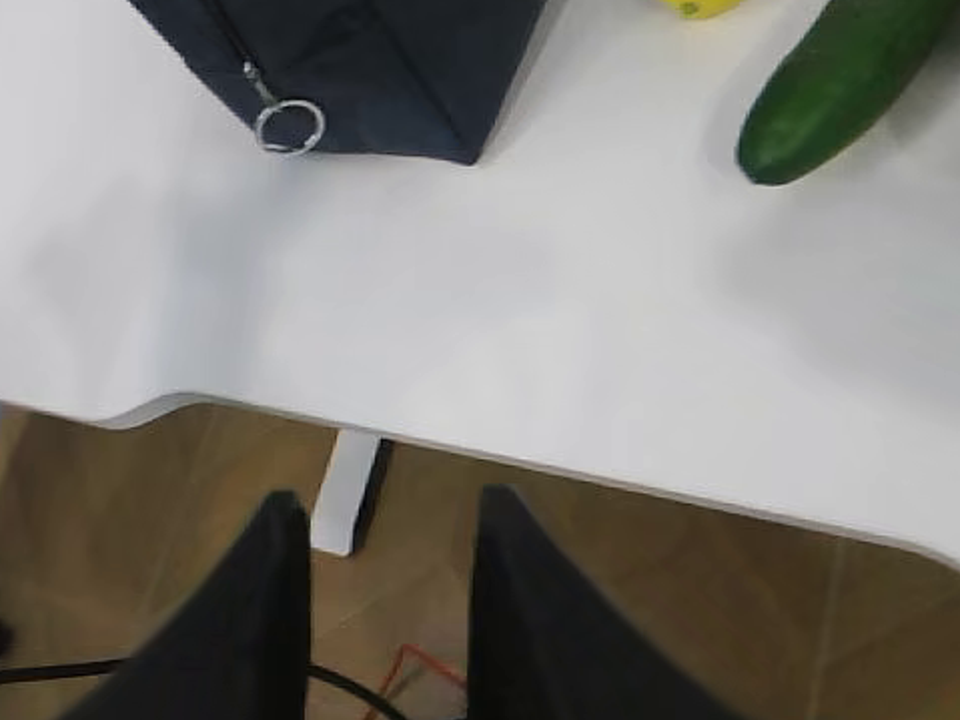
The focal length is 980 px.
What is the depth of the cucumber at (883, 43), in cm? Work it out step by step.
Physical size ≈ 3.8 cm
Opposite edges: (828, 5), (919, 68)
Size in pixels = sqrt((919 - 828)^2 + (68 - 5)^2) = 111 px
Depth = focal length * physical size / size in pixels = 980 * 3.8 / 111 = 33.5 cm
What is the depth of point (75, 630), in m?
1.470
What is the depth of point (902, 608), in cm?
96.4
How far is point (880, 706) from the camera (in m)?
0.942
